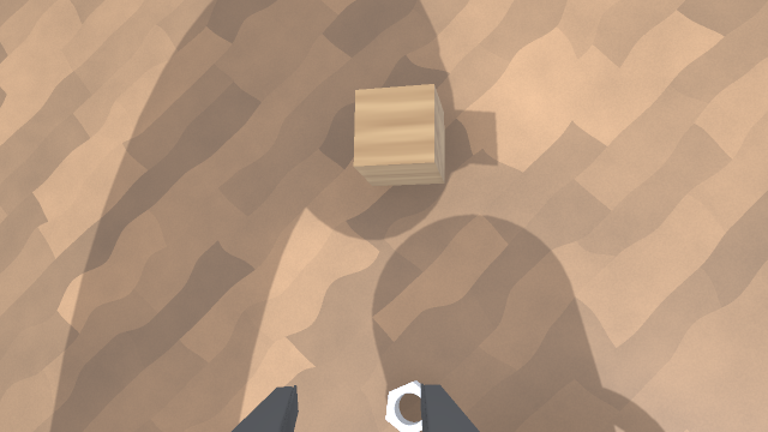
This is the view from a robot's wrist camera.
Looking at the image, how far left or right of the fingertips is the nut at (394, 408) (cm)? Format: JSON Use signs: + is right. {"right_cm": 1}
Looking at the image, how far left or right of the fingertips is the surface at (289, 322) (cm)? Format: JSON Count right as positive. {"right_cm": -4}
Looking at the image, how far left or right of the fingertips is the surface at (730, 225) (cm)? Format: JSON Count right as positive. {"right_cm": 15}
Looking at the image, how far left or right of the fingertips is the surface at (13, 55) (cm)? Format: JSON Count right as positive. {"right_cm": -21}
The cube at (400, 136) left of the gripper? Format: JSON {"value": false}
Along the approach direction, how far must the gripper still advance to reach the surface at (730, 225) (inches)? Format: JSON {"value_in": 4}
